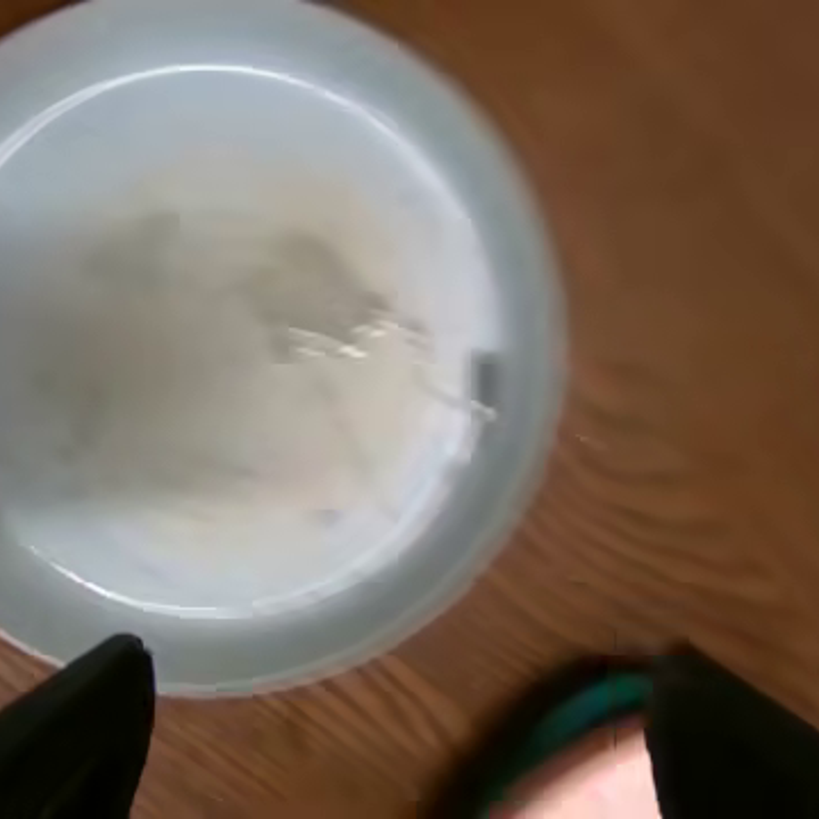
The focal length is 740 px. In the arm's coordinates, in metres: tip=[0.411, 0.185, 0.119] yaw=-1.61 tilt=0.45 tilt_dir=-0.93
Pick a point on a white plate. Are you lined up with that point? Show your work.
White plate: pixel (199, 331)
Spot straight below the gripper: (243, 453)
Gap right in the image ≈ -0.011 m
Gap up in the image ≈ 0.036 m
Image right, in the arm's axes = (cos(yaw), sin(yaw)) = (cos(-1.61), sin(-1.61)) = (-0.039, -0.999)
Image up, in the arm's axes = (-sin(yaw), cos(yaw)) = (0.999, -0.039)
Move = gap right × image right + gap up × image up = -0.011 × (-0.039, -0.999) + 0.036 × (0.999, -0.039) = (0.036, 0.010) m
New position = tip + move = (0.411, 0.185) + (0.036, 0.010) = (0.447, 0.195) m
Distance to move = √(0.036² + 0.010²) = 0.037 m
Lined up (within 0.02 m)? 0.037 ≥ 0.02, so no
